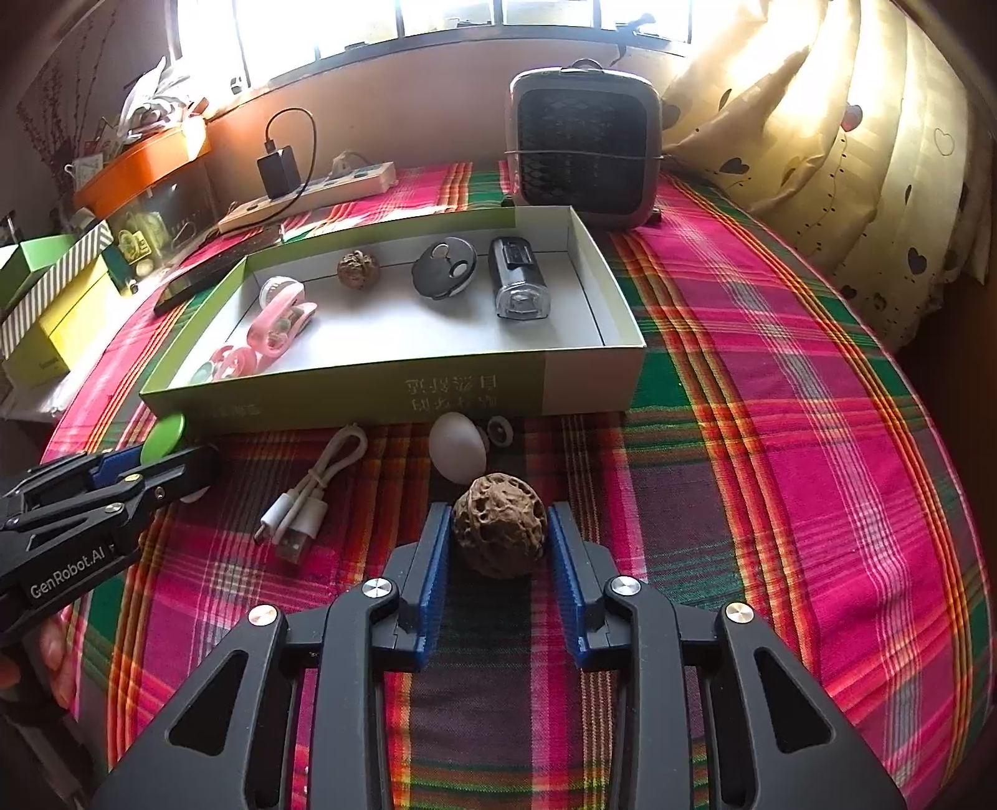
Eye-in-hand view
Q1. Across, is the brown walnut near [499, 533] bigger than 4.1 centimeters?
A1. no

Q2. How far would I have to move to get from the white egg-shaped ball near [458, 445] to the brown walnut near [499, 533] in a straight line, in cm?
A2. 4 centimeters

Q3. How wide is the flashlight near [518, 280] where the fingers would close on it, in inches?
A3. 1 inch

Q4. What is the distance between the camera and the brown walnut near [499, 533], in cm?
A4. 10 centimeters

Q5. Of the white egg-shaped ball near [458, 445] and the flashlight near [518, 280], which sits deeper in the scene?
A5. the flashlight

